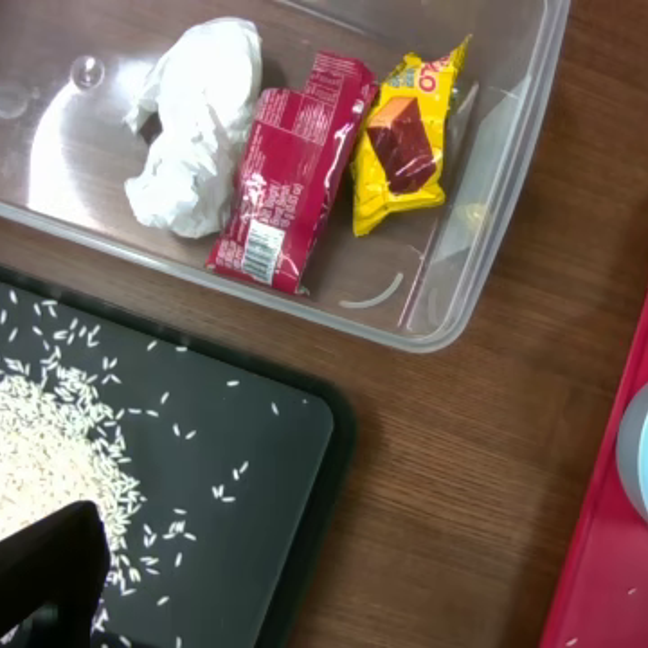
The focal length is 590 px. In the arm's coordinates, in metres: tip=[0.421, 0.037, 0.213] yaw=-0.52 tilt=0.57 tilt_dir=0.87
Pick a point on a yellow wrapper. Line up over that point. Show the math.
Yellow wrapper: pixel (398, 162)
Spot straight below the gripper: (342, 429)
Offset right in the image ≈ 0.023 m
Offset up in the image ≈ 0.132 m
Image right, in the arm's axes = (cos(yaw), sin(yaw)) = (cos(-0.52), sin(-0.52)) = (0.868, -0.497)
Image up, in the arm's axes = (-sin(yaw), cos(yaw)) = (0.497, 0.868)
Move = offset right * image right + offset up * image up = 0.023 * (0.868, -0.497) + 0.132 * (0.497, 0.868) = (0.086, 0.103) m
New position = tip + move = (0.421, 0.037) + (0.086, 0.103) = (0.507, 0.140) m
Length of the move = sqrt(0.086^2 + 0.103^2) = 0.134 m
Already lined up (within 0.02 m)? 0.134 >= 0.02, so no
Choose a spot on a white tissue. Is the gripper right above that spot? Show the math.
White tissue: pixel (202, 83)
Spot straight below the gripper: (342, 429)
Offset right in the image ≈ -0.071 m
Offset up in the image ≈ 0.164 m
Image right, in the arm's axes = (cos(yaw), sin(yaw)) = (cos(-0.52), sin(-0.52)) = (0.868, -0.497)
Image up, in the arm's axes = (-sin(yaw), cos(yaw)) = (0.497, 0.868)
Move = offset right * image right + offset up * image up = -0.071 * (0.868, -0.497) + 0.164 * (0.497, 0.868) = (0.020, 0.178) m
New position = tip + move = (0.421, 0.037) + (0.020, 0.178) = (0.441, 0.215) m
Length of the move = sqrt(0.020^2 + 0.178^2) = 0.179 m
Lined up (within 0.02 m)? 0.179 >= 0.02, so no
